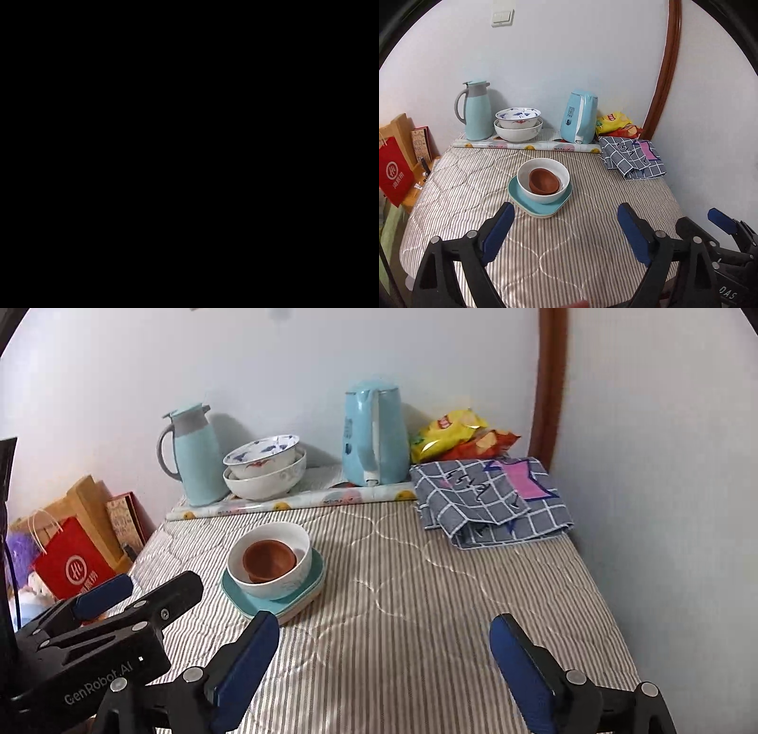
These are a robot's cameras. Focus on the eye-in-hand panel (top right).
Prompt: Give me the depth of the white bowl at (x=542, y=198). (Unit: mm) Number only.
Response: 294

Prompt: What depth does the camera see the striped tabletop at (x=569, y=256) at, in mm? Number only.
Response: 264

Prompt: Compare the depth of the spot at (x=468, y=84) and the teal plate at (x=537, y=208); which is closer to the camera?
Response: teal plate at (x=537, y=208)

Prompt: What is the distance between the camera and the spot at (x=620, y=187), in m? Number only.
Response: 0.446

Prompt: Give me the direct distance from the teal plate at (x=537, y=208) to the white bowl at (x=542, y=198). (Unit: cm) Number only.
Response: 4.9

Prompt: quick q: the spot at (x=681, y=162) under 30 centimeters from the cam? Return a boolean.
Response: False

